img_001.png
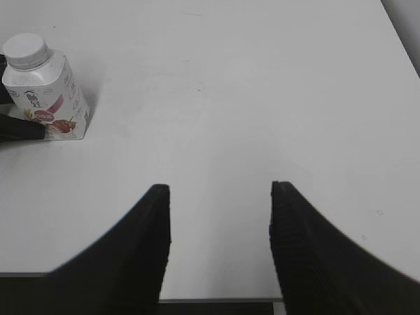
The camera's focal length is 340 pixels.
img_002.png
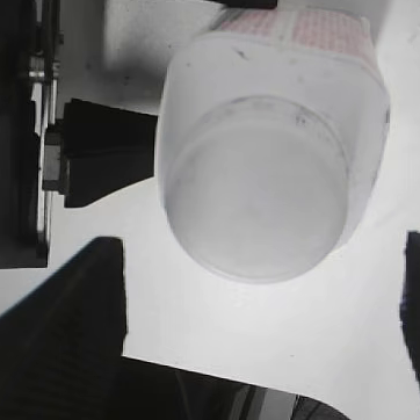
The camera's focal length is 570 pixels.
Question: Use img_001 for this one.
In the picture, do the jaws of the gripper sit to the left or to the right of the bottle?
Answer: right

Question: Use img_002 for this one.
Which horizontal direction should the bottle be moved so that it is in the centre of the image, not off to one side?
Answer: left

